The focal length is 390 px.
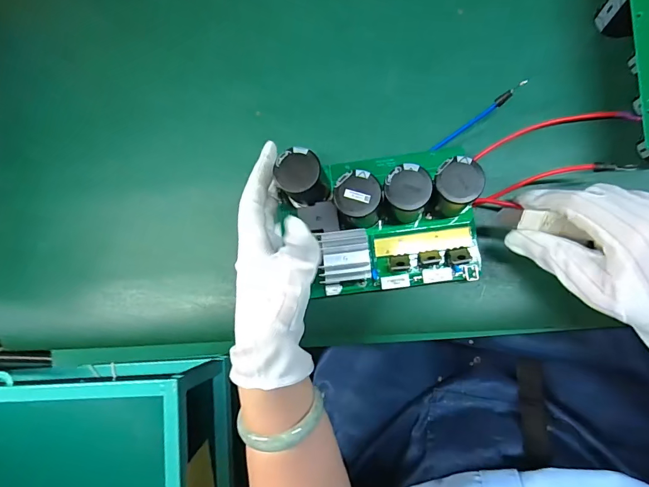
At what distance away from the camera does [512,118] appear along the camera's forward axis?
33.1 cm

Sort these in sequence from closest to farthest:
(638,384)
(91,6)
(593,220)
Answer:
(593,220)
(638,384)
(91,6)

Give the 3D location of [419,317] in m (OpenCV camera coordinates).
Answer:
(0.082, 0.064, 0.327)

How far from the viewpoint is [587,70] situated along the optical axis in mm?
318

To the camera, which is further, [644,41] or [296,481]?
[296,481]

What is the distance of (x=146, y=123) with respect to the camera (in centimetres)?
42.1

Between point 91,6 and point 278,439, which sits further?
point 91,6

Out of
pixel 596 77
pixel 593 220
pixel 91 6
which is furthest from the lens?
pixel 91 6

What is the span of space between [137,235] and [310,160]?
248mm

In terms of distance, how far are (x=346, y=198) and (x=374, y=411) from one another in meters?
0.28

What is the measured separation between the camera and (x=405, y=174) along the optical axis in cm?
27.0

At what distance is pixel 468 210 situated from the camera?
12.32 inches

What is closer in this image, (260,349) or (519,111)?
(260,349)

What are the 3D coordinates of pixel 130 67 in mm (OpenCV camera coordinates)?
(-197, -181, 423)

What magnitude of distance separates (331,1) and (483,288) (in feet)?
1.00

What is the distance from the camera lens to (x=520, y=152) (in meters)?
0.34

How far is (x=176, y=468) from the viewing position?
1.630 feet

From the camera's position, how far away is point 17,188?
0.44 meters

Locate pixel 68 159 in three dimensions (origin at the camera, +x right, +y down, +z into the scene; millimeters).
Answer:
(-263, -87, 434)

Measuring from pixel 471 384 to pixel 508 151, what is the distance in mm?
252

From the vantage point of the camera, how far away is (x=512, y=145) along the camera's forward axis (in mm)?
340

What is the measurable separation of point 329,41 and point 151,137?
0.21m

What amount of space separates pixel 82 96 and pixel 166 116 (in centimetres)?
9.7
